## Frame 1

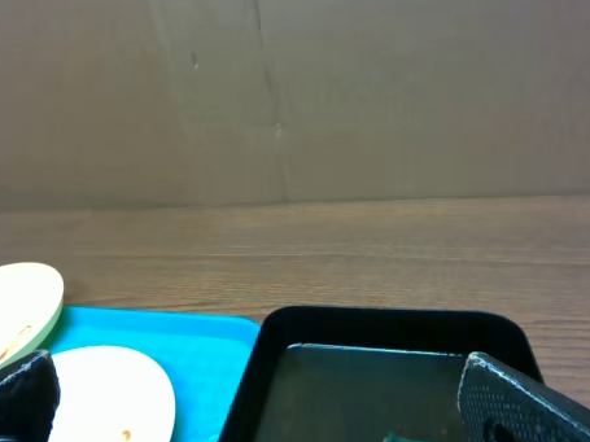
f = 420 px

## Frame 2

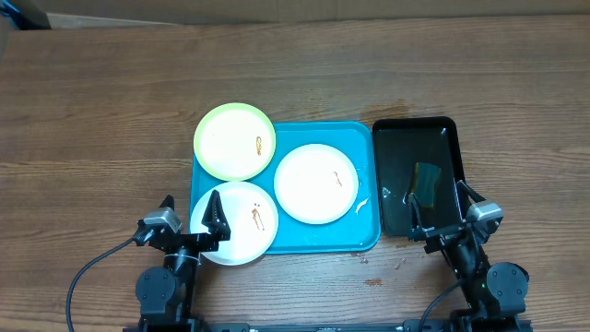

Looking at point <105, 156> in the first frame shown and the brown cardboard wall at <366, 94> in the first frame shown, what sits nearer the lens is the brown cardboard wall at <366, 94> in the first frame shown.
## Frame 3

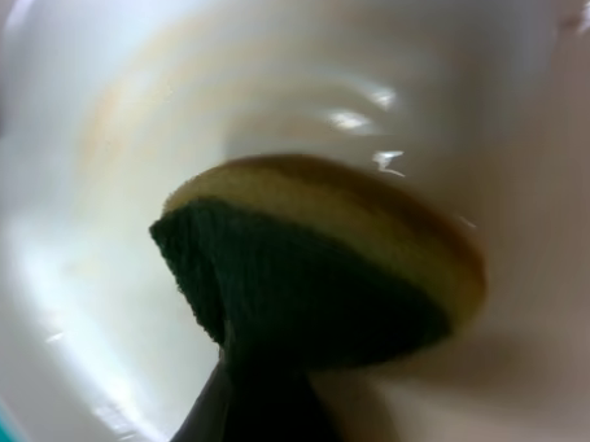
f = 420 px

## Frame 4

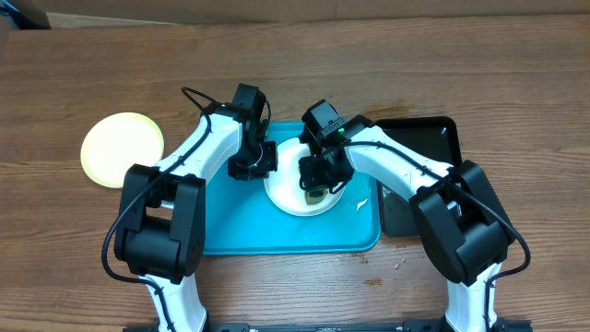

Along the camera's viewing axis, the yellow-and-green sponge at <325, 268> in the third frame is 81mm out.
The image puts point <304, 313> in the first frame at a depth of 349mm.
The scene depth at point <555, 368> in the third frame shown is 87mm.
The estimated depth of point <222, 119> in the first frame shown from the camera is 613mm.
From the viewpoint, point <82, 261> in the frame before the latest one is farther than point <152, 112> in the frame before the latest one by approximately 21mm.
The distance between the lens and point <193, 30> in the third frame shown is 84mm.
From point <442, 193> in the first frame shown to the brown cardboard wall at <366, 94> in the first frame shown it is 175mm.
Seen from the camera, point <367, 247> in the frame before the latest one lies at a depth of 82mm.
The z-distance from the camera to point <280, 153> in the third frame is 88mm.
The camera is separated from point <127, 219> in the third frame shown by 105mm.
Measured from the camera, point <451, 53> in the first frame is 515mm away.
